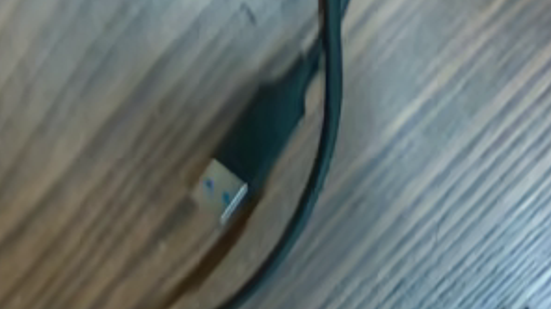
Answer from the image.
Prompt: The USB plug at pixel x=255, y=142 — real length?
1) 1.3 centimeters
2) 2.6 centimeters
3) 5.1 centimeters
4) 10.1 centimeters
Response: 3

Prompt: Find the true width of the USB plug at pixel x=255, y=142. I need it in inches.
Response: 0.6 inches

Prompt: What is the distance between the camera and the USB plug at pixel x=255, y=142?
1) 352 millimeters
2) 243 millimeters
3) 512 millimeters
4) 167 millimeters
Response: 4

